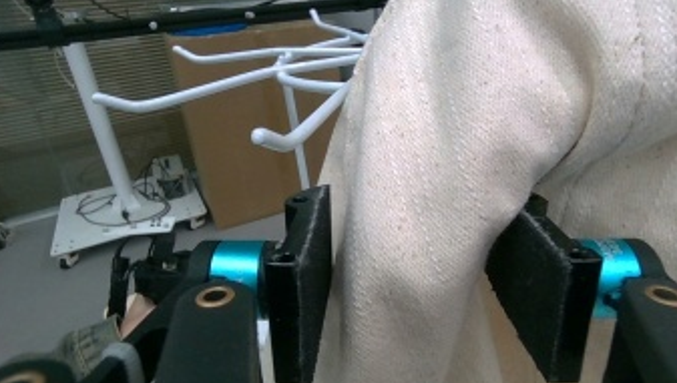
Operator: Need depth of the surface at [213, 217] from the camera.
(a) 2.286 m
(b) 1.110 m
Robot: a
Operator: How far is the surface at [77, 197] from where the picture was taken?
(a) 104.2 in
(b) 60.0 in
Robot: a
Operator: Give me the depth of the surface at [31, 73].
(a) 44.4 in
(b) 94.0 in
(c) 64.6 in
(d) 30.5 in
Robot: b
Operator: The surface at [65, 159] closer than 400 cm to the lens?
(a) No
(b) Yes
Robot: b
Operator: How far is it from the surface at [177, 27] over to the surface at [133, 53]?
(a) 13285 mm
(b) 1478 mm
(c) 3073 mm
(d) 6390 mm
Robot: b
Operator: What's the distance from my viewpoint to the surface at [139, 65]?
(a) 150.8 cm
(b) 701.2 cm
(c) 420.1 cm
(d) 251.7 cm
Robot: d
